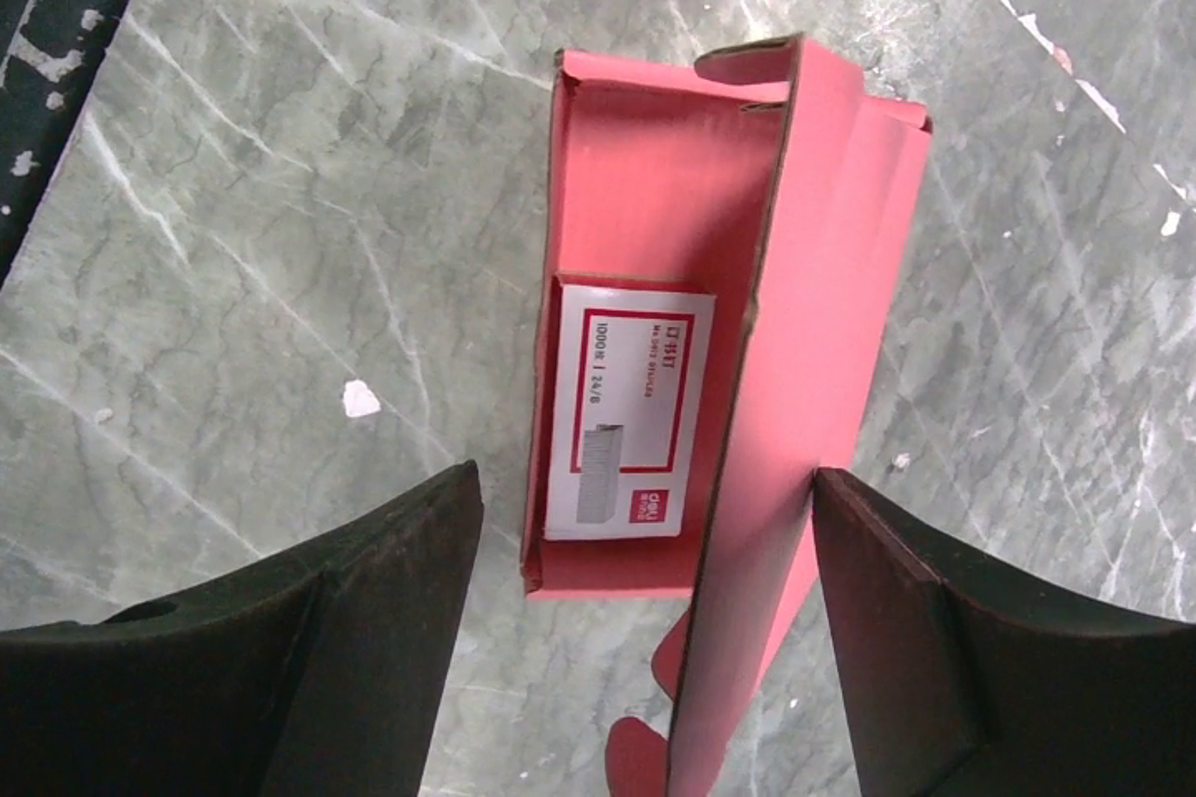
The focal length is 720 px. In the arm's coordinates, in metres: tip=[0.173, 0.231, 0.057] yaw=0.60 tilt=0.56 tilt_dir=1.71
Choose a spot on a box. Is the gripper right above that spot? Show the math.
Box: pixel (736, 166)
Where the gripper would land: (646, 485)
Error right in the picture ≈ 0.031 m
Error up in the picture ≈ 0.060 m
Picture right, in the arm's axes = (cos(yaw), sin(yaw)) = (cos(0.60), sin(0.60)) = (0.825, 0.565)
Picture up, in the arm's axes = (-sin(yaw), cos(yaw)) = (-0.565, 0.825)
Move = error right * picture right + error up * picture up = 0.031 * (0.825, 0.565) + 0.060 * (-0.565, 0.825) = (-0.008, 0.067) m
New position = tip + move = (0.173, 0.231) + (-0.008, 0.067) = (0.165, 0.298) m
Distance to move = sqrt((-0.008)^2 + 0.067^2) = 0.067 m
Lined up (within 0.02 m)? 0.067 >= 0.02, so no
